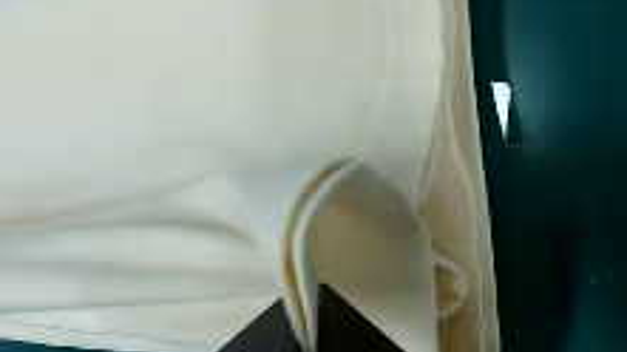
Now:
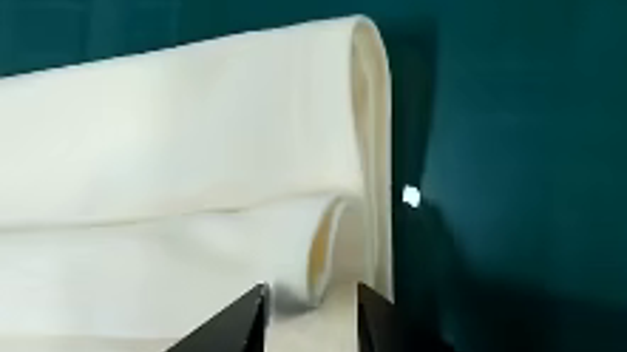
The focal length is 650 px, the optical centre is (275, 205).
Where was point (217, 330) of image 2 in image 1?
on the gripper
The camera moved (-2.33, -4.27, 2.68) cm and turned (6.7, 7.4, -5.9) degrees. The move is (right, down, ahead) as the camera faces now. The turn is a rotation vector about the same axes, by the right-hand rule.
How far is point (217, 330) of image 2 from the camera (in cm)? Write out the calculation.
Same point in image 1: it moves with the camera, so can't triangulate
Estimated depth ≈ 13.5 cm
